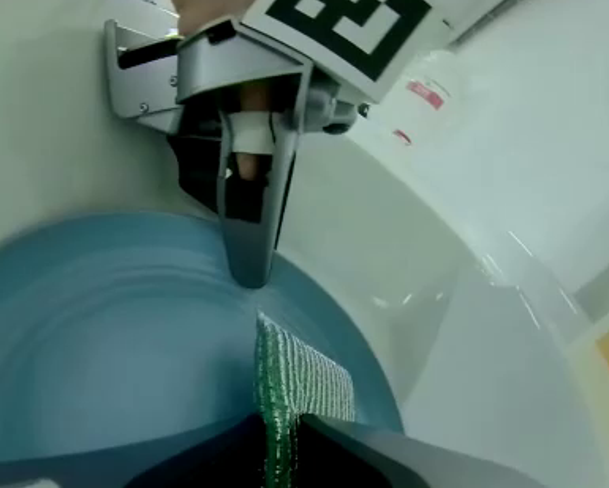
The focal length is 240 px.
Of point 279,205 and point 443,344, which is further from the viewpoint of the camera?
point 443,344

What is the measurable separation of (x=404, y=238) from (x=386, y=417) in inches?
6.33

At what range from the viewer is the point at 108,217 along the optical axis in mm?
106

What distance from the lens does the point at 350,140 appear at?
21.0cm

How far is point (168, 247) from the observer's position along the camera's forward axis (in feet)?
0.430

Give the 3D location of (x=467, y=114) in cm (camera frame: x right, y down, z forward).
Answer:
(60.0, -50.9, 79.3)

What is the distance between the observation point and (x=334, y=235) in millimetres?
228

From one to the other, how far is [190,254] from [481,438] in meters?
0.210

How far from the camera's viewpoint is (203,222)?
0.468ft

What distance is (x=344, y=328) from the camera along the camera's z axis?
0.160 m

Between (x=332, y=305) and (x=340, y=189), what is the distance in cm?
10.8

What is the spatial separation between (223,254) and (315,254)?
0.100 m

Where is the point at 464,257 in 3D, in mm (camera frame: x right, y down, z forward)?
(156, 7, 213)

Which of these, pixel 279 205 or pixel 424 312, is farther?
pixel 424 312

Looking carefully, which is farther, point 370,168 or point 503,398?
point 370,168

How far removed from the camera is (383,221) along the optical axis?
226 millimetres

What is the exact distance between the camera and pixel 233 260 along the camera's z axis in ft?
0.478

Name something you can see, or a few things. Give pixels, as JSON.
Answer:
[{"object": "green scrubber", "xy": [296, 379]}]
